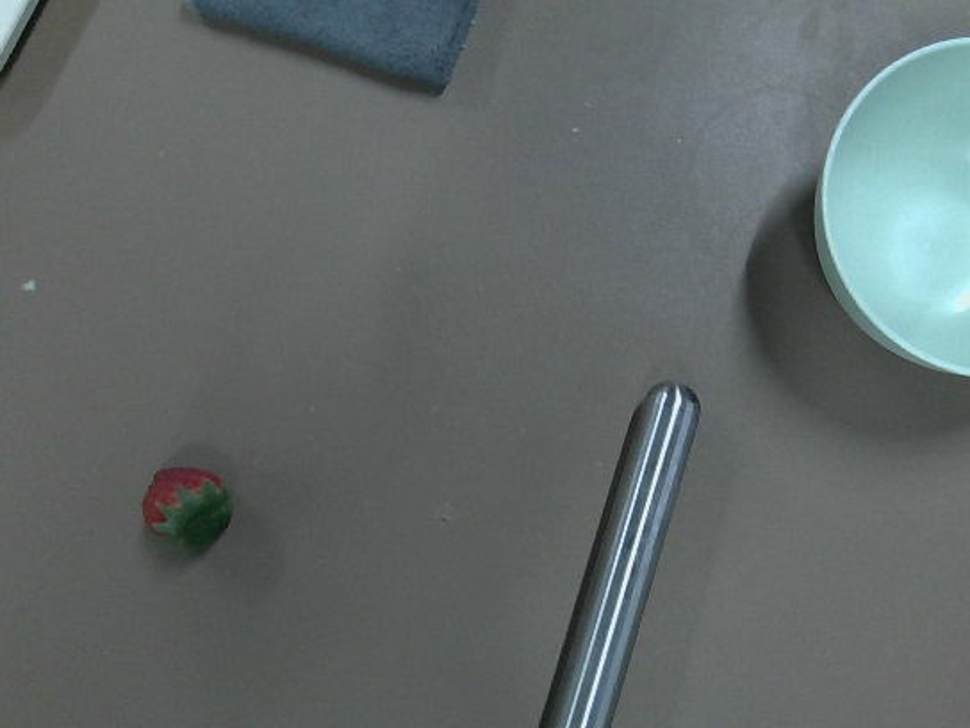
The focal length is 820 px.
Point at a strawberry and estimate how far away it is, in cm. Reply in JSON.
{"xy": [184, 502], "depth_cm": 32.1}
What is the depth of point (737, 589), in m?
0.35
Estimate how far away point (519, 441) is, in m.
0.36
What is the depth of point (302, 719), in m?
0.34
